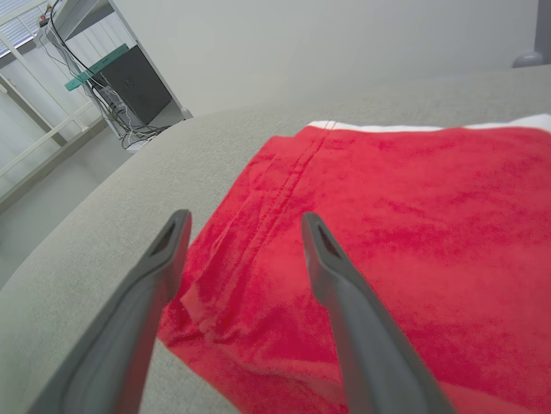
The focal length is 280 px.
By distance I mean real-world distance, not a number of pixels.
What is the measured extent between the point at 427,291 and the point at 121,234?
29.8cm

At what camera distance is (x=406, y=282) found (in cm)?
10.9

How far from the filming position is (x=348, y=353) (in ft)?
0.23

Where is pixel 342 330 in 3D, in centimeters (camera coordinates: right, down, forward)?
(1.7, 3.1, 7.3)

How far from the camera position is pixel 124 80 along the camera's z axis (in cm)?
189.5

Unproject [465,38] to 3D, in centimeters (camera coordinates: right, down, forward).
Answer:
(31.4, -27.8, 47.8)

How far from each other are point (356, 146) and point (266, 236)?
74mm

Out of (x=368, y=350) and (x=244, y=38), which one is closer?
(x=368, y=350)

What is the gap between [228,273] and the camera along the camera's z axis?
0.429 feet

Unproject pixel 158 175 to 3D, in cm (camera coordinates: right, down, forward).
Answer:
(-16.3, -4.5, 38.0)

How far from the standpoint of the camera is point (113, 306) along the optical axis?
0.06 m

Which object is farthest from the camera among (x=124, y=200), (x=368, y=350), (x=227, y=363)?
(x=124, y=200)

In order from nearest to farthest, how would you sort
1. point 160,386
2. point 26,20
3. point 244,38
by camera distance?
1. point 160,386
2. point 244,38
3. point 26,20

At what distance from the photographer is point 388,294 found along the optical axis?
10.7 cm

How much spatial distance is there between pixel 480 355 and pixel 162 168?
1.293 ft

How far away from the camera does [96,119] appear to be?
241.2cm

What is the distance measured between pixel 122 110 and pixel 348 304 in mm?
2203

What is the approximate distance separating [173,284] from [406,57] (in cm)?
61.8

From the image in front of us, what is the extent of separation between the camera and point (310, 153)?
0.17m

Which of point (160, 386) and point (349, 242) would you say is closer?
point (349, 242)

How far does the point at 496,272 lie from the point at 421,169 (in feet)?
0.18

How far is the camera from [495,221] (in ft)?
0.38

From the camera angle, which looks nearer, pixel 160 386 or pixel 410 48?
pixel 160 386
